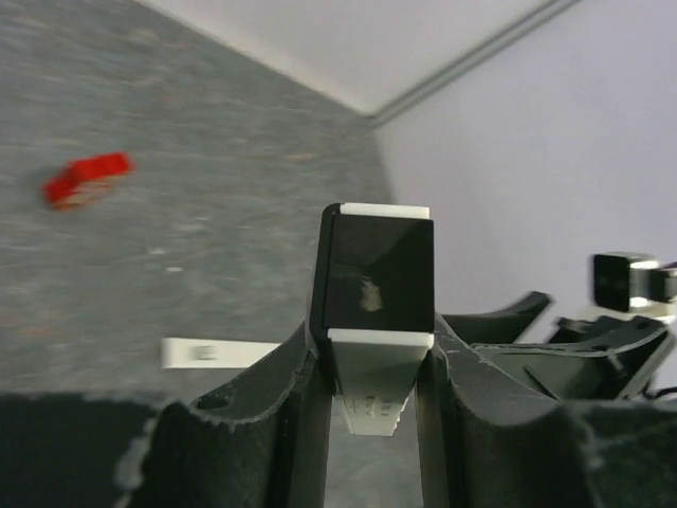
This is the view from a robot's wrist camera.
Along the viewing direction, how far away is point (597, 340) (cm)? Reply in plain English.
Point (597, 340) is at a depth of 25.6 centimeters.
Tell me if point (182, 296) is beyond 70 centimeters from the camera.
No.
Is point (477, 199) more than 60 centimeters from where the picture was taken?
Yes.
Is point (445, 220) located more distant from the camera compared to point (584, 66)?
Yes.
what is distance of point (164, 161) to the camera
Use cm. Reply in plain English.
From the lens, point (164, 161) is about 52.6 centimeters away.
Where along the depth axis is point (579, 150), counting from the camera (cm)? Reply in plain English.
Relative to the camera, point (579, 150) sits at a depth of 73.6 centimeters.
